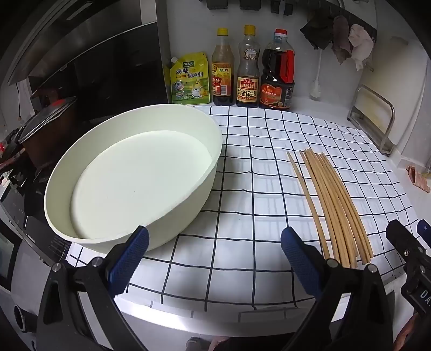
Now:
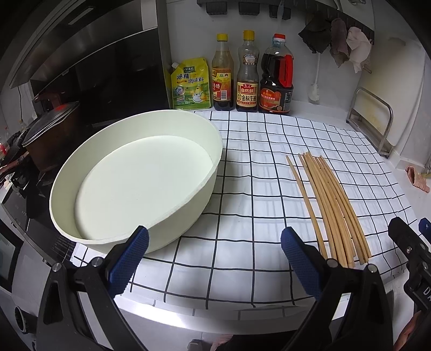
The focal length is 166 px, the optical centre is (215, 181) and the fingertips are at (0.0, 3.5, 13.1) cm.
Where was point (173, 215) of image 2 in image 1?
[171, 213]
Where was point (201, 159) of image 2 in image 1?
[200, 155]
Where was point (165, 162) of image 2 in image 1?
[163, 158]
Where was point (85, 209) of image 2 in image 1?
[81, 207]
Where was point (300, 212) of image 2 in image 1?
[301, 210]
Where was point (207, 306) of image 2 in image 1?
[206, 307]
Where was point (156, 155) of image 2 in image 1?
[154, 150]
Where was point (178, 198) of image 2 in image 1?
[175, 195]
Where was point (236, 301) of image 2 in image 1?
[236, 303]
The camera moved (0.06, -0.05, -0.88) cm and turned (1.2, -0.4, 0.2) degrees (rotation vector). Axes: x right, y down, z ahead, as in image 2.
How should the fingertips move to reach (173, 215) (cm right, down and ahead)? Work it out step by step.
Same point in image 1: (171, 213)
Lens distortion: small
With the camera's turn undone = (171, 213) rotated by (-1.2, 0.4, -0.2) degrees = (172, 217)
Parallax in y = 217 - 215 = 2 px, too small to triangulate
Depth: about 14.0 cm
Right of the camera = (x - centre x) * depth / focal length = (173 - 215) * 14.0 / 166 = -3.5 cm
Down from the camera = (y - centre y) * depth / focal length = (215 - 181) * 14.0 / 166 = 2.9 cm
From the fingertips = (right, down, depth) - fingertips = (-3.5, 2.9, 14.0) - (0.0, 3.5, 13.1) = (-3.5, -0.6, 0.9) cm
Would closing now pinch that exact spot? maybe
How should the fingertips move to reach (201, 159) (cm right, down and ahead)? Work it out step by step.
Same point in image 1: (200, 155)
Lens distortion: small
With the camera's turn undone = (200, 155) rotated by (-1.2, 0.4, -0.2) degrees = (201, 159)
Parallax in x = 201 - 201 = 0 px, too small to triangulate
Depth: about 27.8 cm
Right of the camera = (x - centre x) * depth / focal length = (201 - 215) * 27.8 / 166 = -2.3 cm
Down from the camera = (y - centre y) * depth / focal length = (159 - 181) * 27.8 / 166 = -3.7 cm
From the fingertips = (right, down, depth) - fingertips = (-2.3, -3.7, 27.8) - (0.0, 3.5, 13.1) = (-2.3, -7.2, 14.7) cm
Would closing now pinch that exact spot? no
